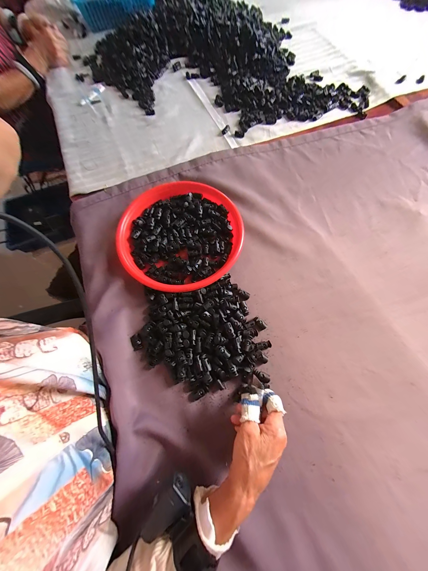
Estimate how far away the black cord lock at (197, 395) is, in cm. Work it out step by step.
Opposite edges: (188, 398), (206, 392)
Physical size ≈ 3.2 cm
Size in pixels = √((206 - 188)² + (398 - 392)²) = 19 px
Focal length ≈ 200 px
Depth = focal length · physical size / size in pixels = 200 · 3.2 / 19 = 33.7 cm
